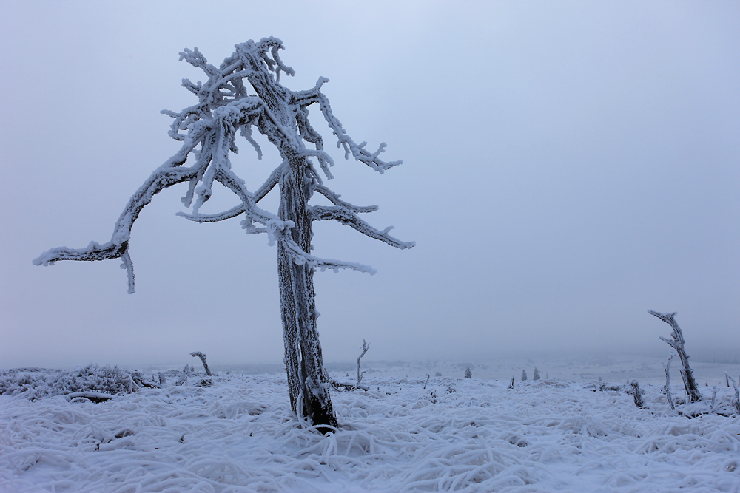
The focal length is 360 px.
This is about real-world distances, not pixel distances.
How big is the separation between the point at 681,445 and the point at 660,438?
253 millimetres

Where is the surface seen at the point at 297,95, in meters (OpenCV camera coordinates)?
(-1.13, -2.35, 5.67)

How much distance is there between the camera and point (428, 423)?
5.19 metres

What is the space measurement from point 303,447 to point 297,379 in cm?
93

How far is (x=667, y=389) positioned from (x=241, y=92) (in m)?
9.95

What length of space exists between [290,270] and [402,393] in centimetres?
496

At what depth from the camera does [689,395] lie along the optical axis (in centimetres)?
788

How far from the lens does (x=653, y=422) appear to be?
629 cm

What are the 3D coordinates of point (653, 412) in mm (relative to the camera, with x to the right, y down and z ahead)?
(5564, 3259, 7168)

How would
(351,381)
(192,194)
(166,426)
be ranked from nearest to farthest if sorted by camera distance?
(192,194) < (166,426) < (351,381)

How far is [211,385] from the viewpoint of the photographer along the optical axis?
9.76 metres

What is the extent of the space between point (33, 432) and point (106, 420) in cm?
77

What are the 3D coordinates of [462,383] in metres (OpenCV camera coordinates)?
(2.99, 4.40, 11.73)

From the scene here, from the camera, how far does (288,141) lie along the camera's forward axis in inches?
201

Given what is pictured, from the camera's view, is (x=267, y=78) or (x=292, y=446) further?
(x=267, y=78)

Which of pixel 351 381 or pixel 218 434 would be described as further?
pixel 351 381

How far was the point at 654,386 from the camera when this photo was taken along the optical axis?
11414mm

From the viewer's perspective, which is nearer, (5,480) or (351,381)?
(5,480)

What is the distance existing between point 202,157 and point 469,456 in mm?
4401

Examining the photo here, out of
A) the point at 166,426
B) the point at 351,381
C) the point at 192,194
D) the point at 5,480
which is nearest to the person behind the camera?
the point at 5,480

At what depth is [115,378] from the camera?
8180 millimetres

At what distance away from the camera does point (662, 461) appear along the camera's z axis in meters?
4.08

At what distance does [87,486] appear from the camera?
2936 mm
